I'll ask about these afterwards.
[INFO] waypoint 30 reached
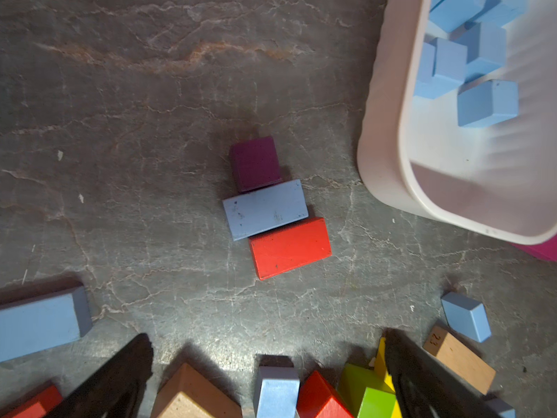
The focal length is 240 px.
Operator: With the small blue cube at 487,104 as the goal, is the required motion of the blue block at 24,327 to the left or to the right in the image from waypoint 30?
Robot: Right.
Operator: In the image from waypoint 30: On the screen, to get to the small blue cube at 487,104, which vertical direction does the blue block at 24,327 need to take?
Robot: Up.
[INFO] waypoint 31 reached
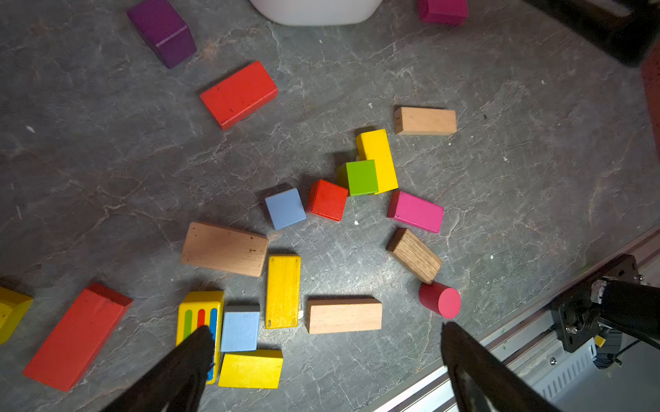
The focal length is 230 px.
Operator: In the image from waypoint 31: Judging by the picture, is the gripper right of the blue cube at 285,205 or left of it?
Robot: Right.
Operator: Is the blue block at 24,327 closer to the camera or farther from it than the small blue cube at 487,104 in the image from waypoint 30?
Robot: Closer.
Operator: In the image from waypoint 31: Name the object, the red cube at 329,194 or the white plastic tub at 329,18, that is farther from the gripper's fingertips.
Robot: The white plastic tub.
